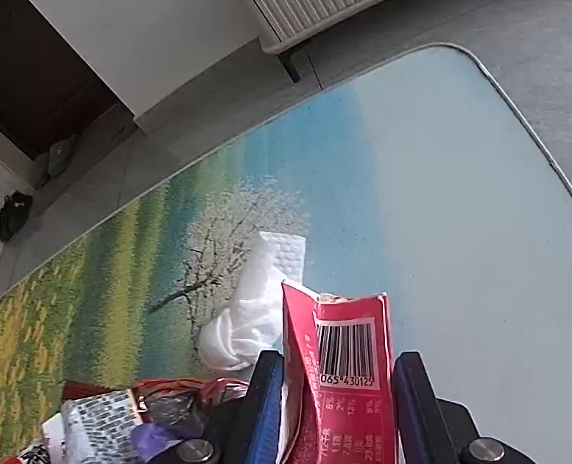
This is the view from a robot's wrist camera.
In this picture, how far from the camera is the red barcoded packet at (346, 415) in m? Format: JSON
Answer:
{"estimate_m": 0.120}
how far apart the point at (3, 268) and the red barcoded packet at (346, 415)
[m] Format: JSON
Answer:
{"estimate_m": 2.331}
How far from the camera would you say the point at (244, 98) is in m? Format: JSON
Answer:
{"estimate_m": 1.442}
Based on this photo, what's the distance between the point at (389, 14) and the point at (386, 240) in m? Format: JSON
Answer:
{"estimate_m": 1.323}
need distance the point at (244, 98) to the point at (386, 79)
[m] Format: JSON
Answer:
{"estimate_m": 1.207}
